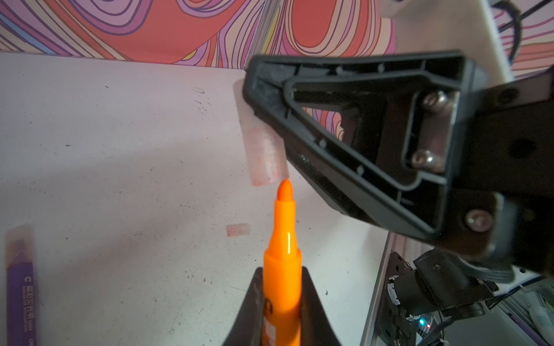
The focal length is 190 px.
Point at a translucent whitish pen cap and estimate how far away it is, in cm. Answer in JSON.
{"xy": [264, 144], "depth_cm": 7.1}
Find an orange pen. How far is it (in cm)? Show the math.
Position in the image: (278, 273)
Edge pixels: (264, 262), (301, 262)
Size in the image = 301 − 264 = 37 px
True size ≈ 1.4 cm
Depth = focal length × true size / size in the image = 190 × 1.4 / 37 = 7.2 cm
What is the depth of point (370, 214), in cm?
7.6
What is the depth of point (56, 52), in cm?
39.4
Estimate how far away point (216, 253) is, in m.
0.276
